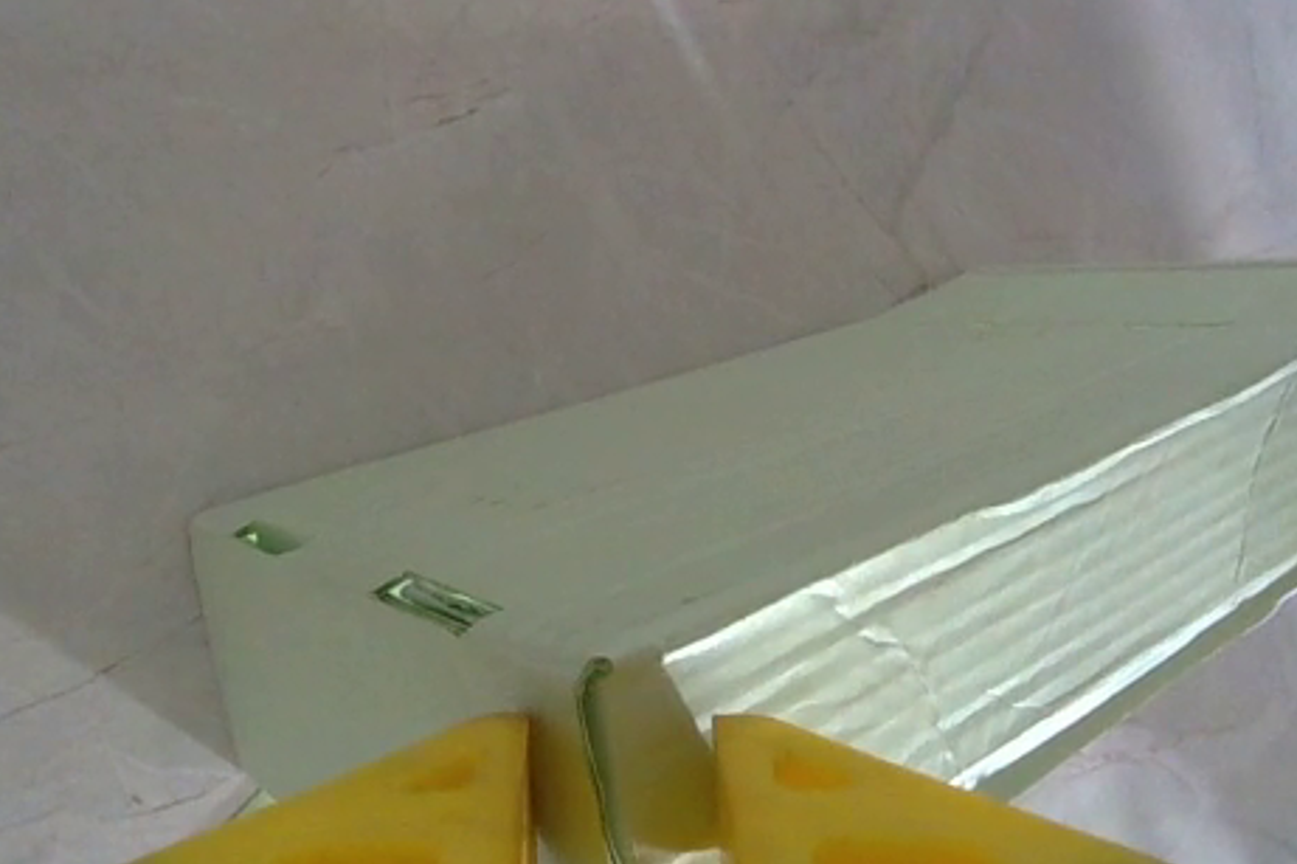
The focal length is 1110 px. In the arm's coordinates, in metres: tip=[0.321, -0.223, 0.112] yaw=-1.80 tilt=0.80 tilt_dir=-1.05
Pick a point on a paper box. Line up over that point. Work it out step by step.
Paper box: at (929, 533)
Spot straight below the gripper: (620, 779)
Offset right in the picture ≈ 0.037 m
Offset up in the picture ≈ 0.019 m
Picture right, in the arm's axes = (cos(yaw), sin(yaw)) = (cos(-1.80), sin(-1.80)) = (-0.227, -0.974)
Picture up, in the arm's axes = (-sin(yaw), cos(yaw)) = (0.974, -0.227)
Move = offset right × picture right + offset up × picture up = 0.037 × (-0.227, -0.974) + 0.019 × (0.974, -0.227) = (0.010, -0.040) m
New position = tip + move = (0.321, -0.223) + (0.010, -0.040) = (0.331, -0.263) m
Distance to move = √(0.010² + (-0.040)²) = 0.041 m
Lined up before the move (within 0.02 m)? 0.041 ≥ 0.02, so no
